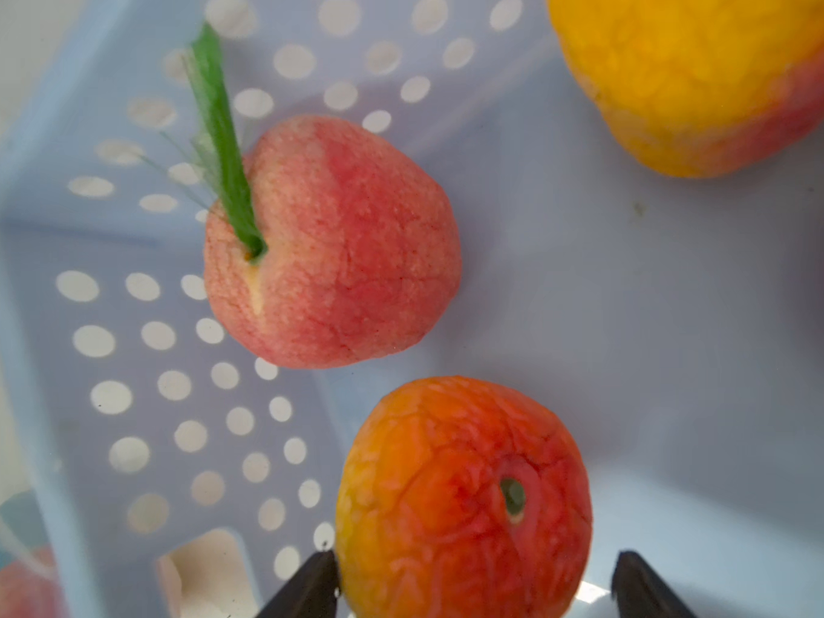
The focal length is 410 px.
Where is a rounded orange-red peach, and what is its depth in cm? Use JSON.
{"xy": [463, 508], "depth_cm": 7.6}
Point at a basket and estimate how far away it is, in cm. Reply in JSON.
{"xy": [652, 301], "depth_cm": 10.6}
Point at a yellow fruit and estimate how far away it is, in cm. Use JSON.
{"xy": [709, 79], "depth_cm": 5.9}
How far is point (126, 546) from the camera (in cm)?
9.8
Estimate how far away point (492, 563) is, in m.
0.075
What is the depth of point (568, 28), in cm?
7.1
